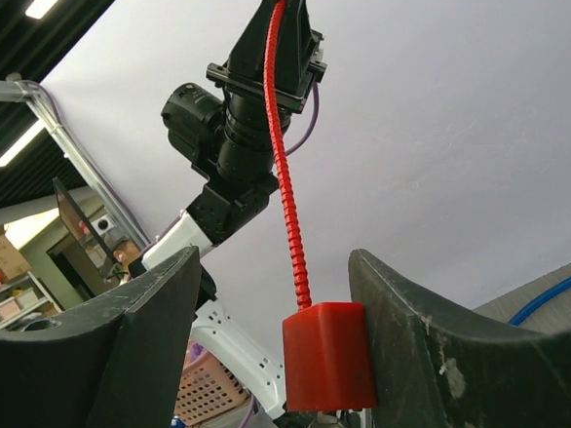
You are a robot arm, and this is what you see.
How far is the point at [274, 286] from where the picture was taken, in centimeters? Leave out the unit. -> 89.9
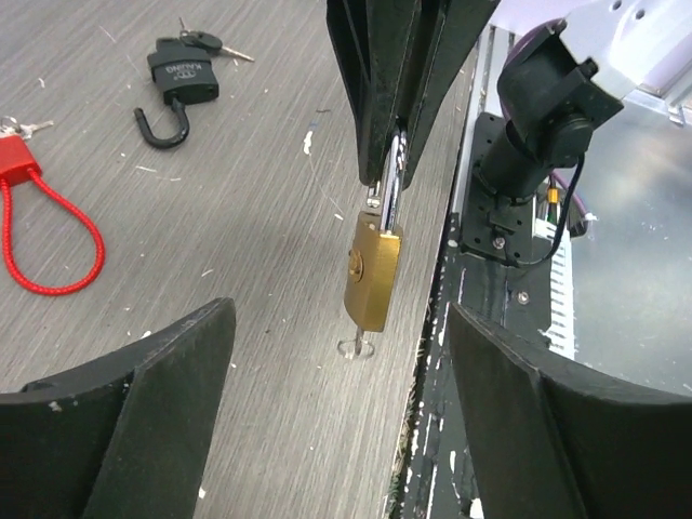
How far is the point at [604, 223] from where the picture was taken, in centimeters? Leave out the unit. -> 45.4
